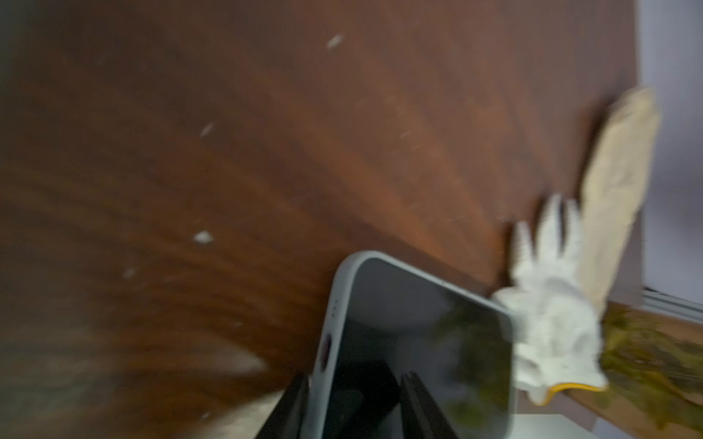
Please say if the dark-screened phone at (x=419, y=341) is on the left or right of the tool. Relative to the end effector, the dark-screened phone at (x=419, y=341) falls on the right.
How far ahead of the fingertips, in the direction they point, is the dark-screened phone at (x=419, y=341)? Along the gripper's pointing direction, the dark-screened phone at (x=419, y=341) lies ahead of the fingertips by 1.2 cm.
